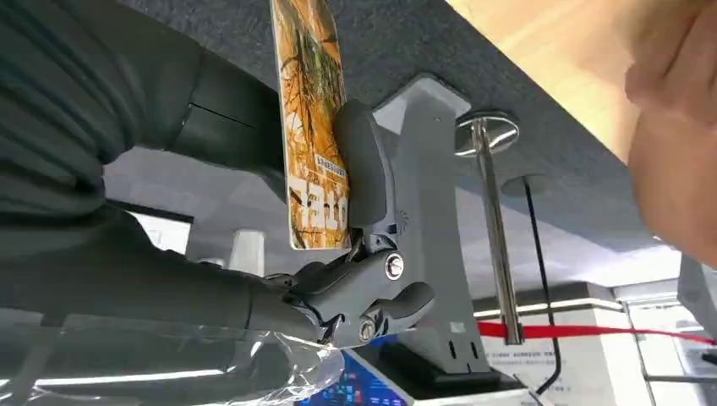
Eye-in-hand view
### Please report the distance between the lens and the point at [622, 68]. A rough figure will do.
Maybe 1 ft.

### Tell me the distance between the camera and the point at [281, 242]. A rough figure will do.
That's 10 ft.

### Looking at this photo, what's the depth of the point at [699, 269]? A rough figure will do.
Maybe 9 ft.

